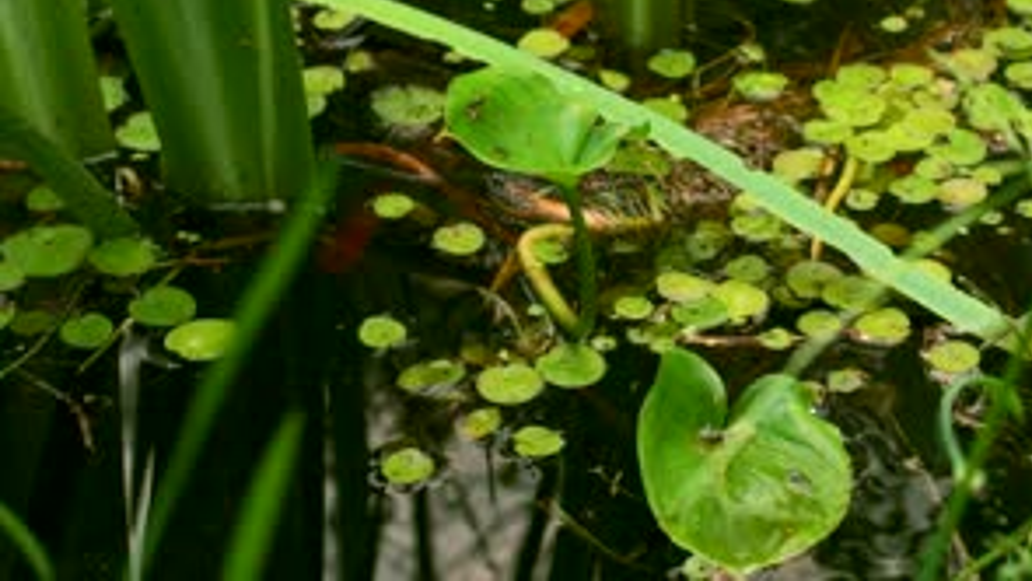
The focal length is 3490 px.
How far does the camera sit from the green grass blade at pixel [680, 145] (feet)? No need to be exact.
Answer:
5ft
Check whether the broad green leaf at pixel [739, 467] measures more than 0.2ft from side to side.
Answer:
yep
From where this photo was taken, how far away is the heart-shaped green leaf at pixel [526, 127] (feet)? No need to be exact.
Answer:
5ft
